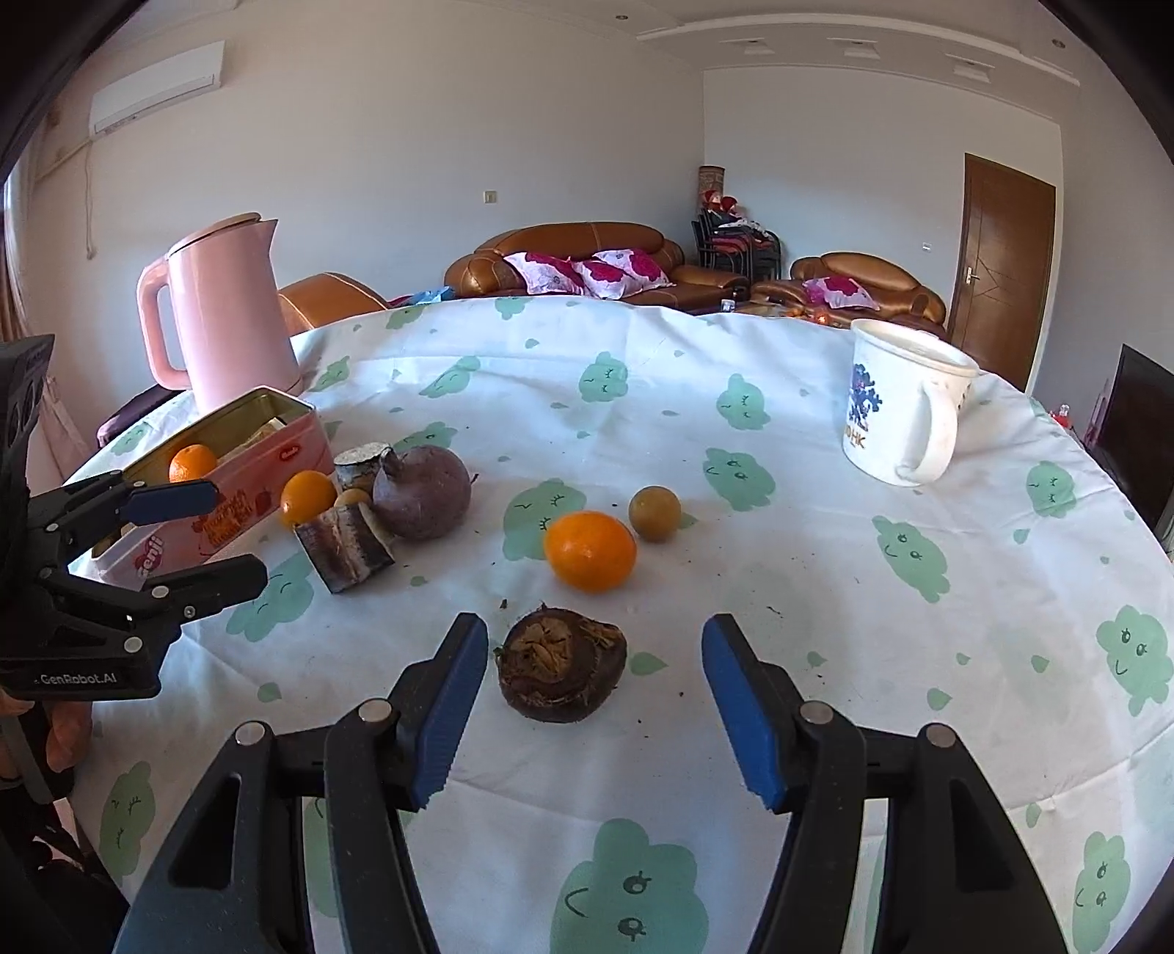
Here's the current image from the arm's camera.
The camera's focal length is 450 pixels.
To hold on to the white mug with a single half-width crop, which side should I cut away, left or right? left
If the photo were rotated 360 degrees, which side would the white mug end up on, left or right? right
